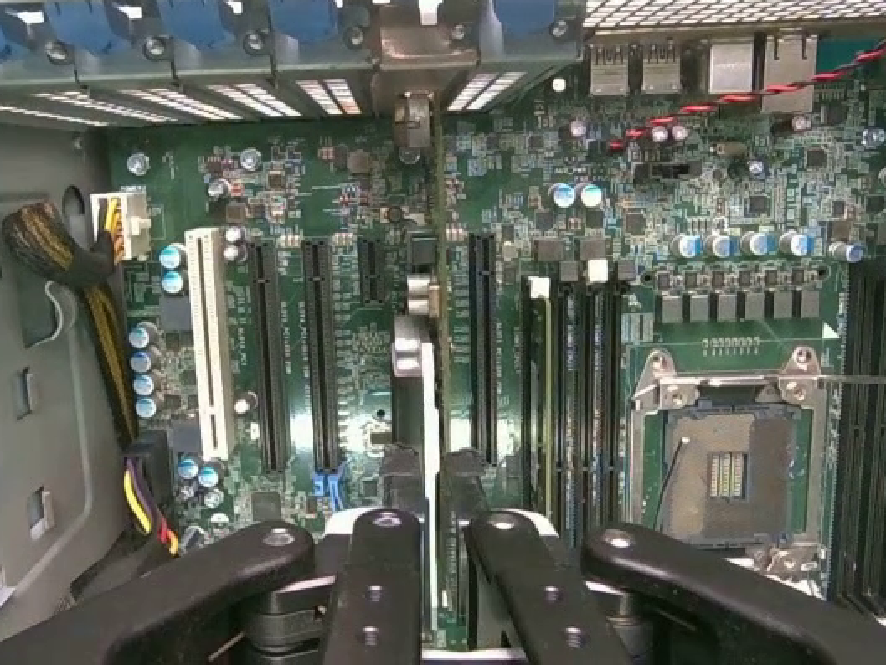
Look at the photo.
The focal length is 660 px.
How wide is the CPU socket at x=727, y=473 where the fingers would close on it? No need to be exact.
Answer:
5 centimeters
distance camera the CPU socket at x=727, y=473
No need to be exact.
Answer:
26 centimeters
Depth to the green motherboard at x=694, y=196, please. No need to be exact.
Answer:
24 centimeters
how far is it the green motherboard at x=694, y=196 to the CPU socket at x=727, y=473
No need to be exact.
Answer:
11 centimeters
